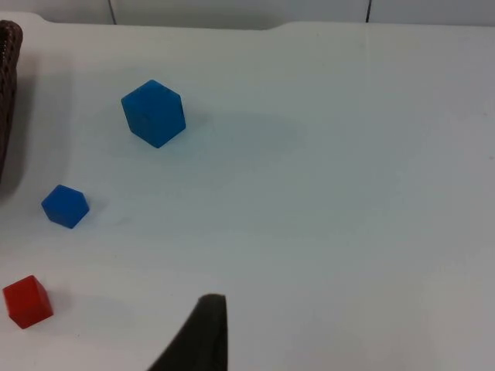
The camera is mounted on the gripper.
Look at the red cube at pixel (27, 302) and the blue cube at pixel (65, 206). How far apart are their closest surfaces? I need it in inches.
2.8

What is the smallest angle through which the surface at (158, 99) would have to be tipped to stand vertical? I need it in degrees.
88

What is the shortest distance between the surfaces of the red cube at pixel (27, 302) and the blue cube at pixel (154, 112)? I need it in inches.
8.0

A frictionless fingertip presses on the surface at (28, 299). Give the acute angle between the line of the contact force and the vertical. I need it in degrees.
3

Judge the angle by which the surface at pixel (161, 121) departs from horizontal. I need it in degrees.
88

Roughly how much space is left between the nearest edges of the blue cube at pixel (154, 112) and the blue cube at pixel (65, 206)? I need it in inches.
4.2

